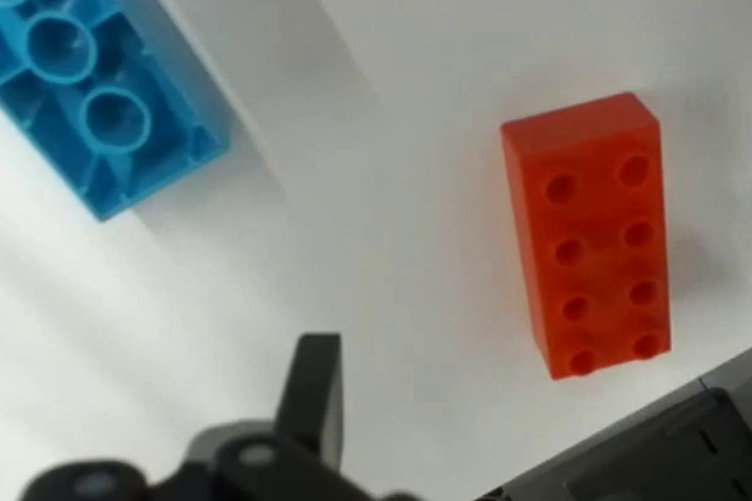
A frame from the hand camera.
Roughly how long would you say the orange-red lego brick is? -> 63 mm
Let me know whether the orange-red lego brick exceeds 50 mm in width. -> No
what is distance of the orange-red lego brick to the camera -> 192 mm
